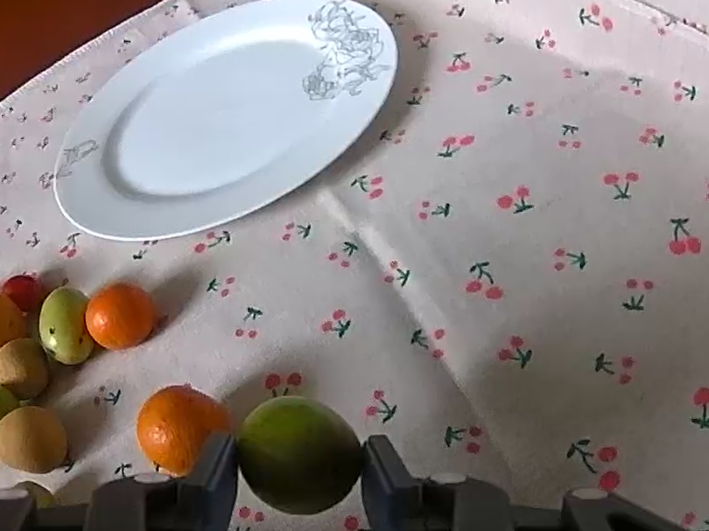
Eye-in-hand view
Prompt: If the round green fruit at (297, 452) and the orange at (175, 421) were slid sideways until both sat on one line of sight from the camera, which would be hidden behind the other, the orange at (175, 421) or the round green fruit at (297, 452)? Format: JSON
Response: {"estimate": "the orange"}

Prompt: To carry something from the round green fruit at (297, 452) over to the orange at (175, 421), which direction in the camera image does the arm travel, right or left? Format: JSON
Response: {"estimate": "left"}

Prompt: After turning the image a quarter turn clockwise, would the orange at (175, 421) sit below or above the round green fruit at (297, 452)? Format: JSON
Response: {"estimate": "above"}

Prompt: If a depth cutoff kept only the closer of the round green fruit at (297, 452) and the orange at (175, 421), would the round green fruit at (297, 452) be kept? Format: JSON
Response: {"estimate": "yes"}

